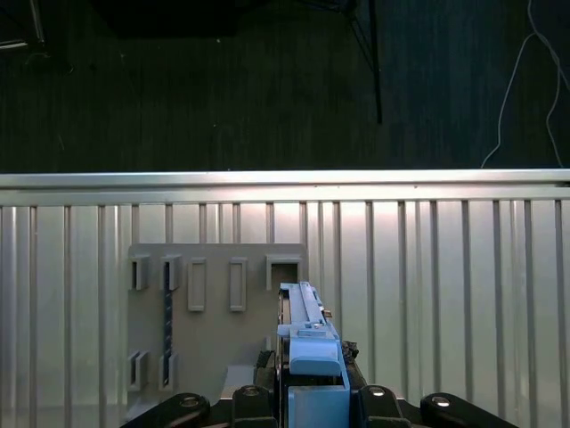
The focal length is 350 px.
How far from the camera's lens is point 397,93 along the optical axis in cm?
125.5

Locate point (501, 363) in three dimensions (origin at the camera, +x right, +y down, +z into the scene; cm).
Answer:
(26.4, 17.7, 42.5)

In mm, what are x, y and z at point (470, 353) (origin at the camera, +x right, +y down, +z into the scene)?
(225, 164, 424)

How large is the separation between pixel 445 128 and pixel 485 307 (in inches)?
39.29

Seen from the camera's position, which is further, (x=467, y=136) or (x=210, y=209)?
(x=467, y=136)

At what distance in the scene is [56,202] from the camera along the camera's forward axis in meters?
0.407

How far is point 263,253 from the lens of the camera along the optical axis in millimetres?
407

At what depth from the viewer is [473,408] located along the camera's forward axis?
101mm

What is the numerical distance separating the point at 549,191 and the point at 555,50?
124.5 centimetres

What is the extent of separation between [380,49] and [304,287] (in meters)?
1.260

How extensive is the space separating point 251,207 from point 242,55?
99.6 centimetres

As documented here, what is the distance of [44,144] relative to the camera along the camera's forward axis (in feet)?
3.970

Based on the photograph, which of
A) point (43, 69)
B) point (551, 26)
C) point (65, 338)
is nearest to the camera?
point (65, 338)

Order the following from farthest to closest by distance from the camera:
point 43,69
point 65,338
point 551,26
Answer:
point 551,26 → point 43,69 → point 65,338

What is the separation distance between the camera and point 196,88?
1.228m

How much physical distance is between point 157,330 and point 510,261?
43.0 cm

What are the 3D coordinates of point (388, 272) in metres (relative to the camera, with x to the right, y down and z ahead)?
(0.124, 0.065, 0.423)

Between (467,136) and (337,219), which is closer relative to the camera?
(337,219)

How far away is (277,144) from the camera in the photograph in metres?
1.233

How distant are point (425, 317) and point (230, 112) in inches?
39.76

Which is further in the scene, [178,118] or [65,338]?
[178,118]

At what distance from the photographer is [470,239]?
427 millimetres

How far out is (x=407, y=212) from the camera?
1.393 ft
